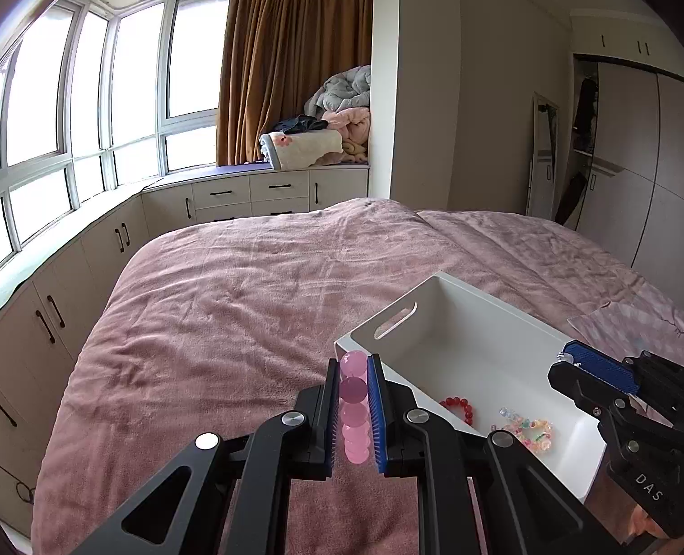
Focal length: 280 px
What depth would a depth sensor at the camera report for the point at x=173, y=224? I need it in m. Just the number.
1.48
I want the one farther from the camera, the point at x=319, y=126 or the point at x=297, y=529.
point at x=319, y=126
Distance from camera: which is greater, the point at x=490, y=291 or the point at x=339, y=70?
point at x=339, y=70
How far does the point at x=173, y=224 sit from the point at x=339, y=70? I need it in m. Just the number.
1.65
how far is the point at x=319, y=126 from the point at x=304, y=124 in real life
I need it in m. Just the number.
0.10
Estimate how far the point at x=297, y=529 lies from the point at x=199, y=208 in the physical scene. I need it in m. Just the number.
1.69
